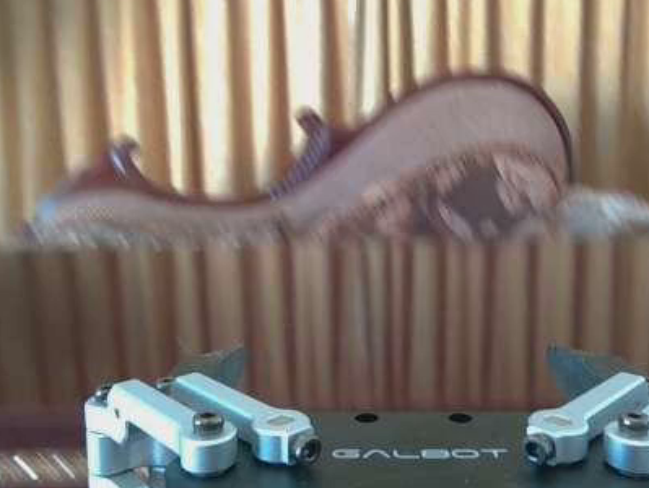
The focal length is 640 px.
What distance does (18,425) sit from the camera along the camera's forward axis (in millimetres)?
369

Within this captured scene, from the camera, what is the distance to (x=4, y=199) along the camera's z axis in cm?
260.9

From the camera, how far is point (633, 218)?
134.1 cm

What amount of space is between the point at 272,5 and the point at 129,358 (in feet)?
7.108

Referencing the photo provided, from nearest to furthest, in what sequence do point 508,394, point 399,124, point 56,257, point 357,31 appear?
point 508,394, point 56,257, point 399,124, point 357,31

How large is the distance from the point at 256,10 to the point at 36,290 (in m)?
2.002

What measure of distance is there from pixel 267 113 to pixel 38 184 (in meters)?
0.966

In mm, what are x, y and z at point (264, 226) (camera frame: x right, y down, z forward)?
(-168, -51, 1824)

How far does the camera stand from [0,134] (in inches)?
100.38

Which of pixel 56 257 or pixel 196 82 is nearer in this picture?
pixel 56 257

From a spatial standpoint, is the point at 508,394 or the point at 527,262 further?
the point at 527,262

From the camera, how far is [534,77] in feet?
7.855

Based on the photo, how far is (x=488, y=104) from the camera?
6.065ft

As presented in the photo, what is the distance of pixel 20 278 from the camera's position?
645mm

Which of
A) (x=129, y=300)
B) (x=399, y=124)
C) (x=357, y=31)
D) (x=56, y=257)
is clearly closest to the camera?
(x=129, y=300)

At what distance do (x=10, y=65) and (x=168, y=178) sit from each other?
0.738 m

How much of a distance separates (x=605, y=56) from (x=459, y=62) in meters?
0.575

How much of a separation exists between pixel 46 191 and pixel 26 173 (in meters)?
0.107

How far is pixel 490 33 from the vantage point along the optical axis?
238.9 centimetres

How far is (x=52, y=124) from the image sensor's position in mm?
2540

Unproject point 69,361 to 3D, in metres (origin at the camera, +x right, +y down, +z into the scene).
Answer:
(-0.172, 0.079, 0.446)

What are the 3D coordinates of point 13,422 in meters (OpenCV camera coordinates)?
(-0.172, 0.099, 0.370)

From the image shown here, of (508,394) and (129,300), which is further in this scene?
(129,300)
